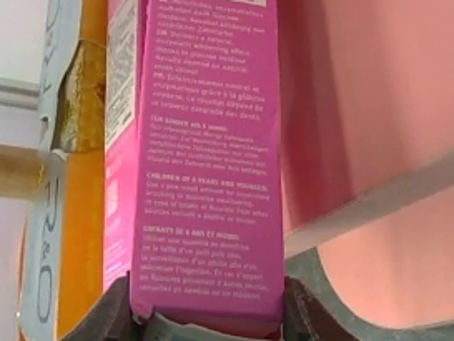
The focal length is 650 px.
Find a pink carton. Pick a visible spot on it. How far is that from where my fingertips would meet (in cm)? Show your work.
Where the fingertips would meet: pixel (213, 293), depth ≈ 14.9 cm
Pink carton: pixel (208, 252), depth ≈ 12.9 cm
Ahead = object depth − fingertip depth = 12.9 − 14.9 = -2.0 cm
Right of the fingertips ≈ -0.1 cm
Down from the fingertips ≈ -1.1 cm
Total distance = √(ahead² + right² + down²) = √((-2.0)² + (-0.1)² + (-1.1)²) = 2.3 cm
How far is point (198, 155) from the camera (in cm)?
13.7
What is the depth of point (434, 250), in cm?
35.7
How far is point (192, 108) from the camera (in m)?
0.142
